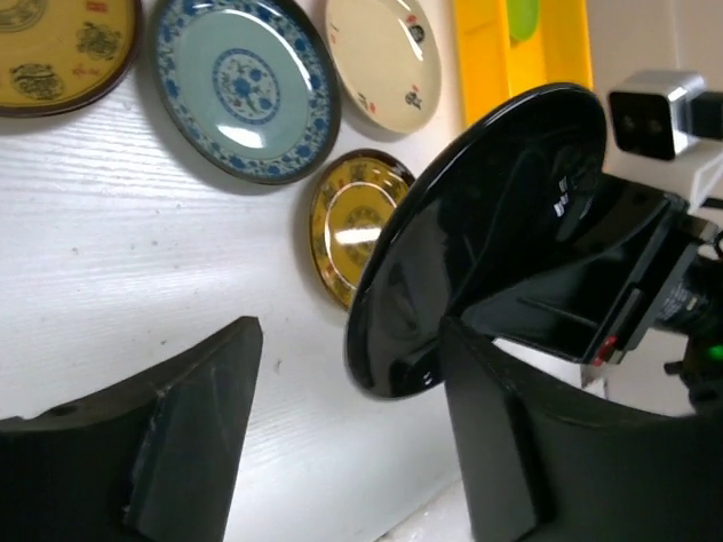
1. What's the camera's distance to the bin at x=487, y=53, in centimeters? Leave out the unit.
48.2
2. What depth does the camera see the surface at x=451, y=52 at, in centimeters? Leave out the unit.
50.6
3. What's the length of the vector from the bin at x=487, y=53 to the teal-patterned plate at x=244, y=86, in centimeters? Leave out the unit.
28.9
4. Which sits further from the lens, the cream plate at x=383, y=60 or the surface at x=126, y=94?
cream plate at x=383, y=60
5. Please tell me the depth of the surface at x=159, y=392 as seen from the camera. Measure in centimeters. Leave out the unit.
8.3
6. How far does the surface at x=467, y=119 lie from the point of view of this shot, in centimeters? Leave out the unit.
51.5
